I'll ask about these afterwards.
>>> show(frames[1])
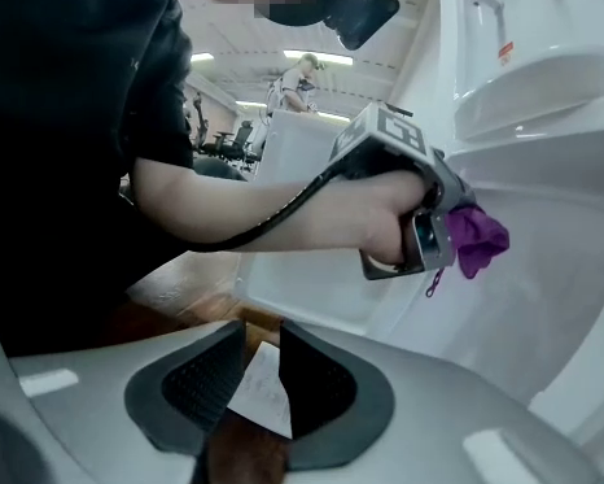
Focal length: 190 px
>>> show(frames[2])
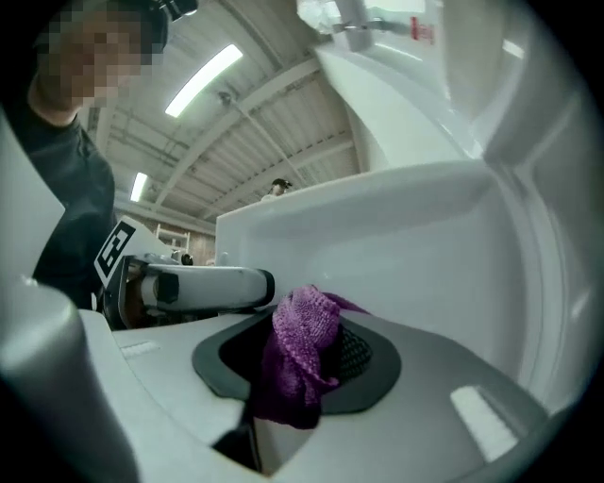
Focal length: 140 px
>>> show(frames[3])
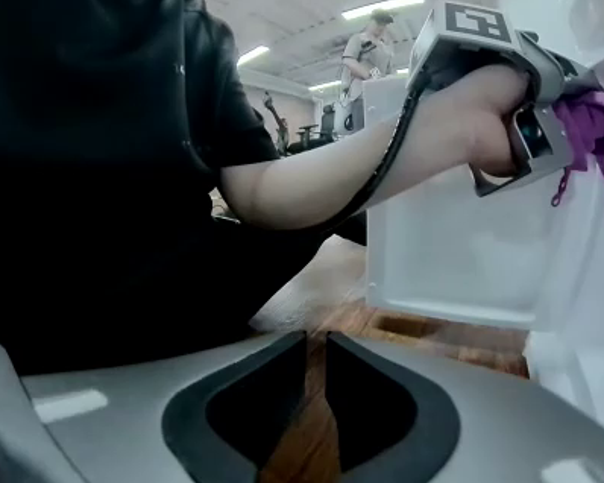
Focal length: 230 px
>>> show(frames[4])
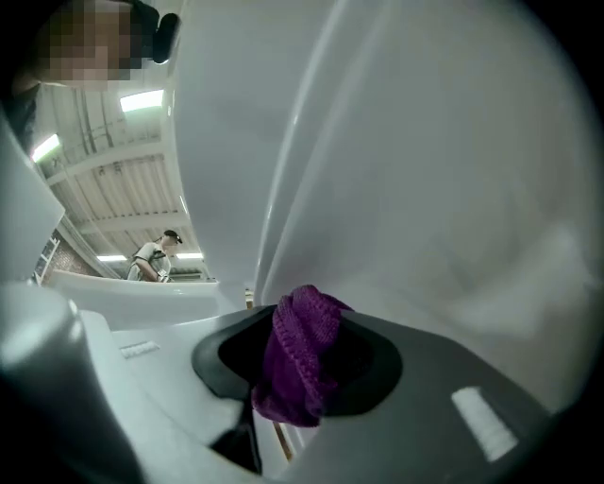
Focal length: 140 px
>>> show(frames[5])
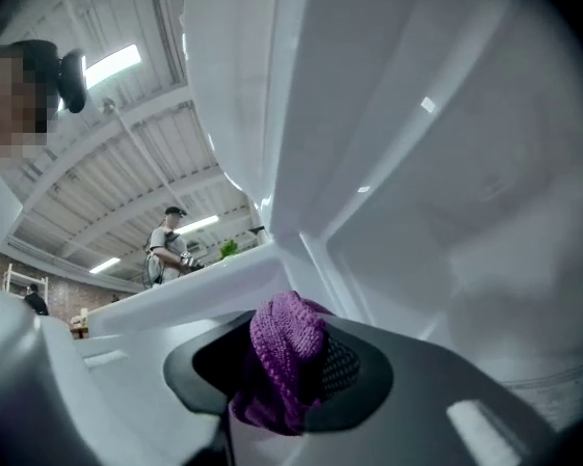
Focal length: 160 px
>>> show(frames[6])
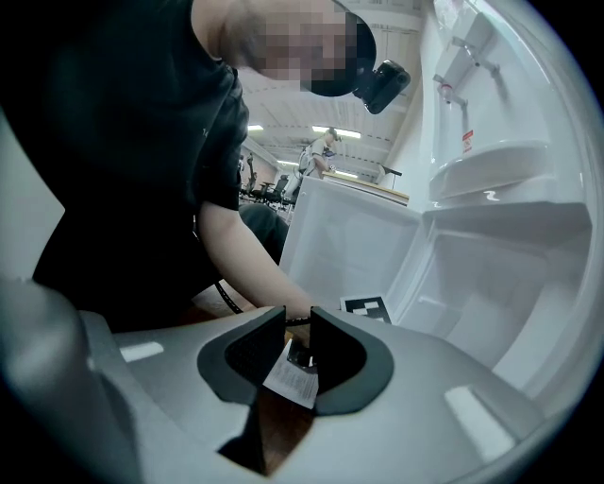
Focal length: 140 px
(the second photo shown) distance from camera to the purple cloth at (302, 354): 6.5 centimetres
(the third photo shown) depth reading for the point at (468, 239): 27.3 centimetres
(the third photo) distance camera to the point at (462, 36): 9.5 centimetres
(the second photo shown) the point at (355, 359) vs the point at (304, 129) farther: the point at (304, 129)
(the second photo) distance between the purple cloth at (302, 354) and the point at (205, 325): 5.8 centimetres
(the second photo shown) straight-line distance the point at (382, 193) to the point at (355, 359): 11.6 centimetres
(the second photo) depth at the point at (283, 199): 11.4 centimetres
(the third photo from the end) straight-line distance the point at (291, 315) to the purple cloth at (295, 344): 1.7 centimetres
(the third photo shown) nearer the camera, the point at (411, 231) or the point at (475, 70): the point at (475, 70)
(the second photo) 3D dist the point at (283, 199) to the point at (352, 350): 11.5 centimetres
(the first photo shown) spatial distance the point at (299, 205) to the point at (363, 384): 12.0 centimetres
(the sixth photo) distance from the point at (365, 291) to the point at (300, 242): 20.8 centimetres
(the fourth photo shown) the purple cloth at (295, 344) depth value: 6.9 centimetres
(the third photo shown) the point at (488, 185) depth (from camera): 14.1 centimetres
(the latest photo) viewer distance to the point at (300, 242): 33.3 centimetres
